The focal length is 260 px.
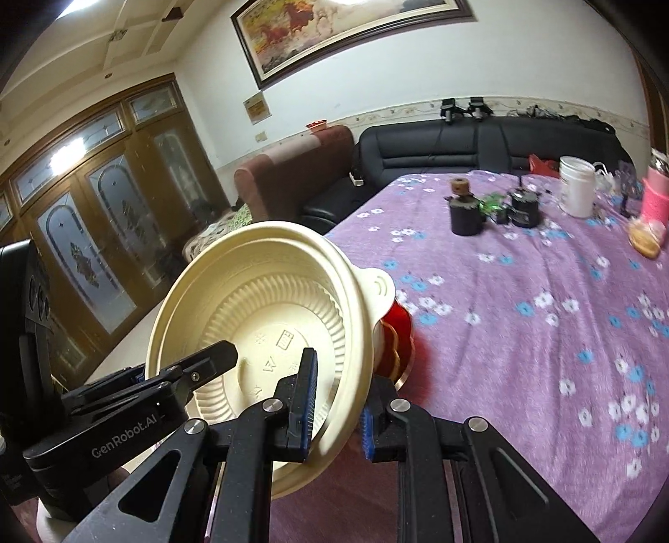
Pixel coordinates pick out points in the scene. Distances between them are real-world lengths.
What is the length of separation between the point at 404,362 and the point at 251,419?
6.33 inches

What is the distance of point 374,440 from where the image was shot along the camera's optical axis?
0.07 m

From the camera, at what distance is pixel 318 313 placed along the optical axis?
14.5cm

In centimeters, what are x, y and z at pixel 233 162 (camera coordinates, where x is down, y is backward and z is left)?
(-153.0, -268.1, 117.1)

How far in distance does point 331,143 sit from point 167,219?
2.18 metres

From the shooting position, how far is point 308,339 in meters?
0.15

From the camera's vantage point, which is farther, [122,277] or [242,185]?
[122,277]

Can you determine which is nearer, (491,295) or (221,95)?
(491,295)

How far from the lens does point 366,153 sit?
1521mm

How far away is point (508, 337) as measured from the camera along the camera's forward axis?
0.732 ft

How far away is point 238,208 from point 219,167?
886 mm

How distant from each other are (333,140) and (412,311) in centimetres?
164.0

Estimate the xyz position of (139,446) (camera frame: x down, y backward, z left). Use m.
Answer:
(0.058, -0.061, 0.070)

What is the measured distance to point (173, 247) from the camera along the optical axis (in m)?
2.67

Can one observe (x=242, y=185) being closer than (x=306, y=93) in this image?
Yes

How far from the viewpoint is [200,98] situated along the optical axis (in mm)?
2195

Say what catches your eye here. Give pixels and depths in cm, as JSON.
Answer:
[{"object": "cream bowl", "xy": [268, 317], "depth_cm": 16.3}, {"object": "red plates", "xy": [399, 334], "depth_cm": 23.7}]

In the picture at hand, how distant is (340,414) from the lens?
77mm
